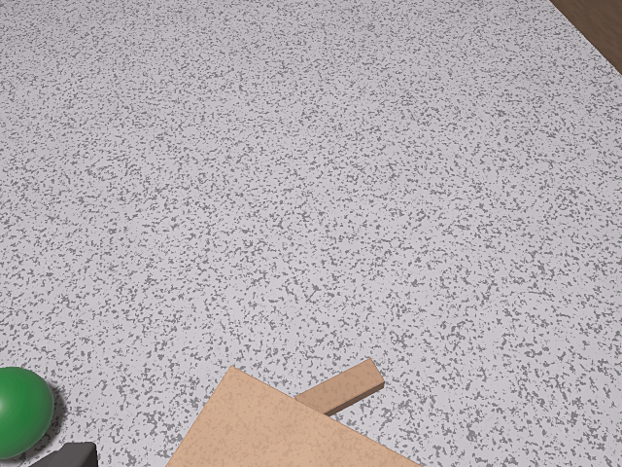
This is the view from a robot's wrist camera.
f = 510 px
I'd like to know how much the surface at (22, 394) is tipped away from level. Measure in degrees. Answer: 48°
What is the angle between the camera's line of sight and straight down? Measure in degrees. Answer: 36°
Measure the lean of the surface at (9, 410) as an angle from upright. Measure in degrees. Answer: 52°
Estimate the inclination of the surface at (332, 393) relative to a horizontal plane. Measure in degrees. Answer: 0°
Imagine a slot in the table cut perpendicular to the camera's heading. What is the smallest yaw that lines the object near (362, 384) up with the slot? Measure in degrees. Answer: 27°
